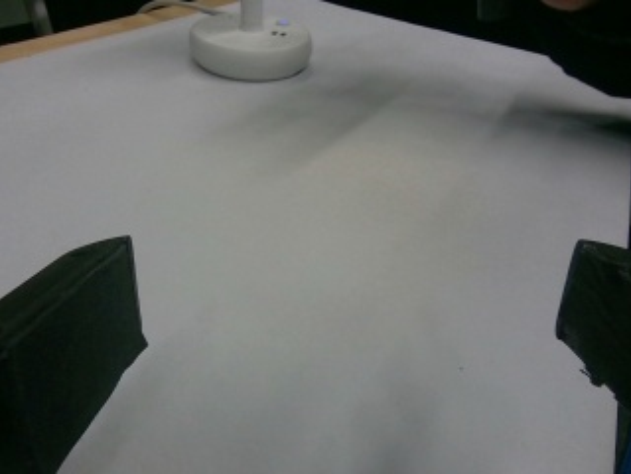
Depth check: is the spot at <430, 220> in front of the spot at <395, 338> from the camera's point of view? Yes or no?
no
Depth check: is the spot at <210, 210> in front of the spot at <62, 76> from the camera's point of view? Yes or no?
yes
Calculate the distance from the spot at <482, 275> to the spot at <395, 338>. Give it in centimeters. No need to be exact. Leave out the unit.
7
